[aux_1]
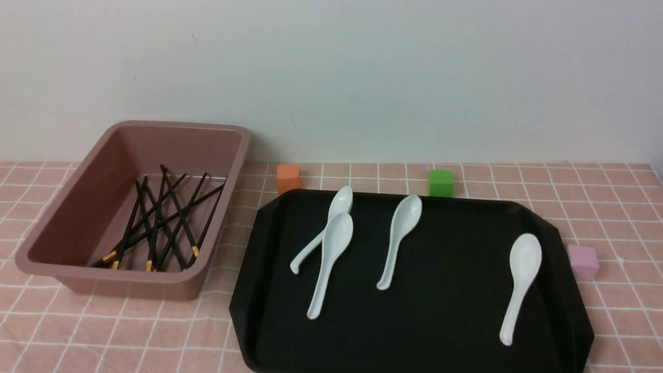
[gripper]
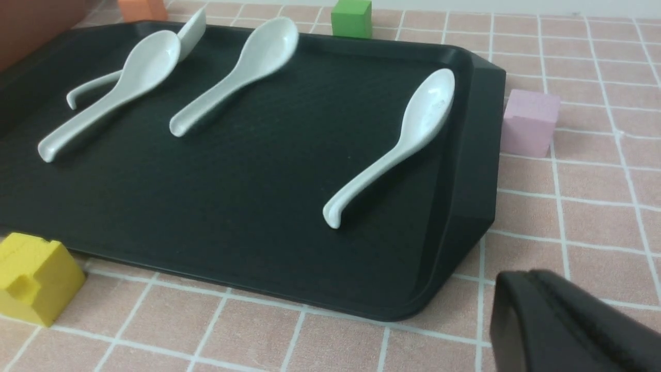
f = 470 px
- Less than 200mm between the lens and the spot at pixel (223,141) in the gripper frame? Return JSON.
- {"value": false}
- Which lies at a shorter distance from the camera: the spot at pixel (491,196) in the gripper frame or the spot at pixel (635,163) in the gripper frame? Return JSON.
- {"value": "spot at pixel (491,196) in the gripper frame"}
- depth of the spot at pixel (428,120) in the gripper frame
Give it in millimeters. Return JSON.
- {"value_mm": 365}
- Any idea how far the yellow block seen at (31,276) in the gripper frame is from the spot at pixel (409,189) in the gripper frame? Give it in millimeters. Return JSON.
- {"value_mm": 242}
